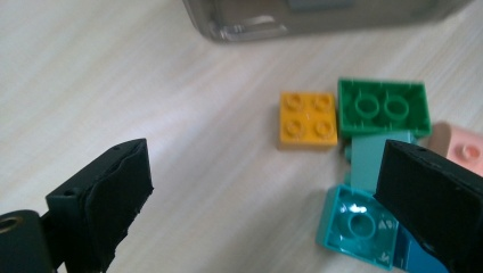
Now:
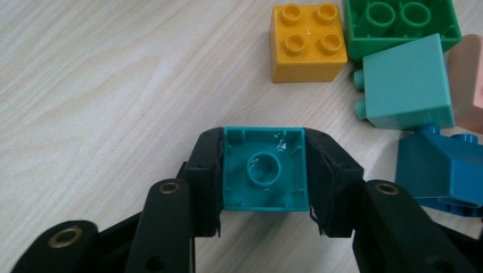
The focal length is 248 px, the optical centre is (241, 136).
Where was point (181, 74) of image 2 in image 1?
[205, 138]
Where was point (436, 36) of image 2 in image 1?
[407, 132]
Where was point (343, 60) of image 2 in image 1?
[333, 143]
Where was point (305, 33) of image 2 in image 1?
[305, 118]
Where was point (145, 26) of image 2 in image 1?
[178, 95]
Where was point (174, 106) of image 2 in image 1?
[197, 164]
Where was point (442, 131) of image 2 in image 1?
hidden
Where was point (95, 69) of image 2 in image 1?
[137, 129]
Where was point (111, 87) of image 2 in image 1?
[149, 145]
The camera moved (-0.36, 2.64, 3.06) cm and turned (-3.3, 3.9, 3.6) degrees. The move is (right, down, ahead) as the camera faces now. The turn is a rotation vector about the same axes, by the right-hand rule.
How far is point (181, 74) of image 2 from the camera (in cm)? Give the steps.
Same point in image 1: (205, 138)
Lens distortion: small
Without the rotation = (205, 138) rotated by (3.3, -3.9, -3.6) degrees = (187, 126)
Shift in y = 126 - 74 = 52 px
Pixels from centre = 126 - 136 = -10 px
Depth = (focal length * move down - pixels from centre * move ahead) / shift = (248 * 2.64 - (-10) * 3.06) / 52 = (654.72 - (-30.6)) / 52 = 685.32 / 52 = 13.2 cm
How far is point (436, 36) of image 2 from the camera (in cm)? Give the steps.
Same point in image 1: (407, 132)
Lens distortion: small
Without the rotation = (407, 132) rotated by (3.3, -3.9, -3.6) degrees = (383, 109)
Shift in y = 109 - 36 = 73 px
Pixels from centre = 109 - 136 = -27 px
Depth = (focal length * move down - pixels from centre * move ahead) / shift = (248 * 2.64 - (-27) * 3.06) / 73 = (654.72 - (-82.62)) / 73 = 737.34 / 73 = 10.1 cm
